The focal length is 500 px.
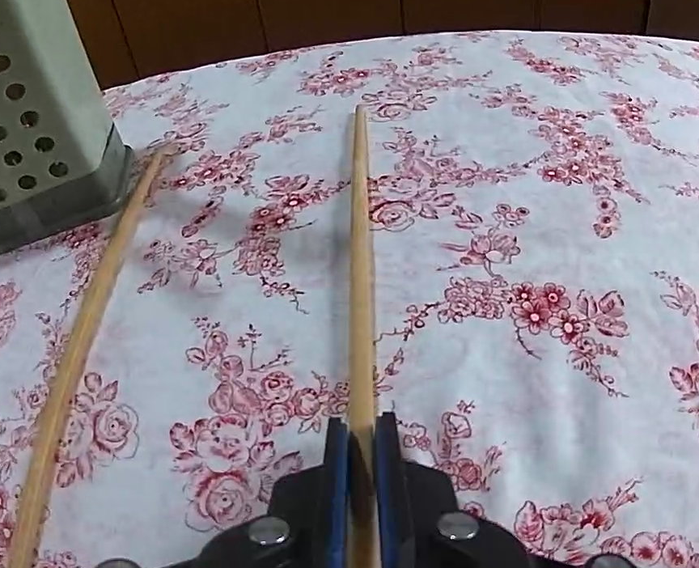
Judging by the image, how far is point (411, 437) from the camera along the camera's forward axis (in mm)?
125

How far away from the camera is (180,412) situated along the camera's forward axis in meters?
0.137

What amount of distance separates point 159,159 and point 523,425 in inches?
7.64

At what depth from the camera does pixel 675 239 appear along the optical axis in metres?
0.160

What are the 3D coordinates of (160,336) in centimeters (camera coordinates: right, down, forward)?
(-6.3, 1.7, 15.7)

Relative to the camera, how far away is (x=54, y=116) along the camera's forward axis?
16.7 centimetres

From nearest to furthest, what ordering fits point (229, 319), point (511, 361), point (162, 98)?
point (511, 361) < point (229, 319) < point (162, 98)

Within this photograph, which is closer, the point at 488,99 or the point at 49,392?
the point at 49,392

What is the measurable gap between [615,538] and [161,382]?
0.136 meters

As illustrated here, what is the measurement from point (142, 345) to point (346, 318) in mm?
69

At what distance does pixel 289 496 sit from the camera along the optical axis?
8.8cm

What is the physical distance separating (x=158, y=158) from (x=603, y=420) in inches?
8.36

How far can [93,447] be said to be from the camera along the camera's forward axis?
0.431 feet

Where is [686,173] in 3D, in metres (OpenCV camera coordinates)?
(0.153, -0.053, 0.186)

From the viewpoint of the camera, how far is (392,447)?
10.1 cm

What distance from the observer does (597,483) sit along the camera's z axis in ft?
0.355

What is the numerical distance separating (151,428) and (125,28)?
1320 mm

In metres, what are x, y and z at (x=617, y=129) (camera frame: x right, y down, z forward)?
(0.131, -0.078, 0.211)

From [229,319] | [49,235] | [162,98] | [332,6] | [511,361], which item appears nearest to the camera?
[511,361]

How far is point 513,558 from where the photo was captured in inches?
2.54

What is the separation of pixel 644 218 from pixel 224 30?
1269 mm

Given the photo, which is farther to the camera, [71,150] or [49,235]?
[49,235]

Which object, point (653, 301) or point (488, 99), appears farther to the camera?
point (488, 99)
